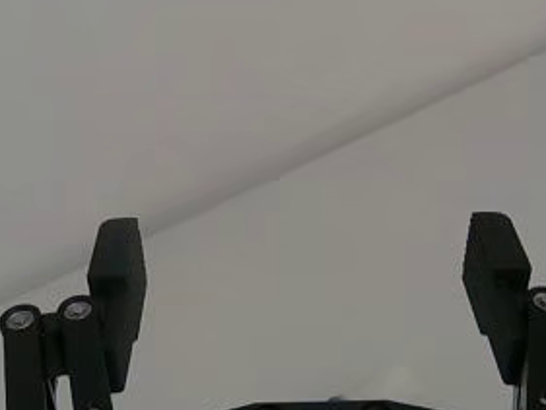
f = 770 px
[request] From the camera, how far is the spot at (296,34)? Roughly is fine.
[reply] About 40 cm from the camera.
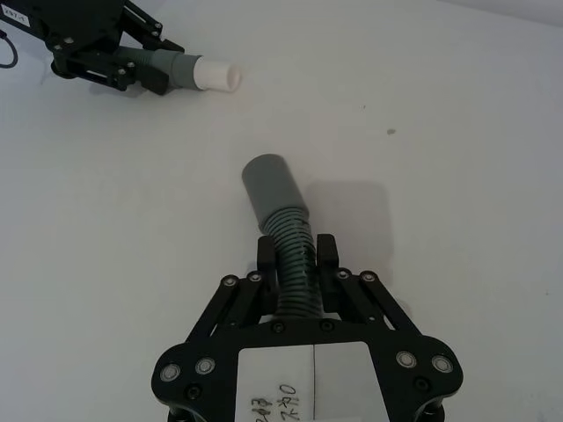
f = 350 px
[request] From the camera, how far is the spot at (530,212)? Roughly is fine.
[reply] About 18 cm from the camera.
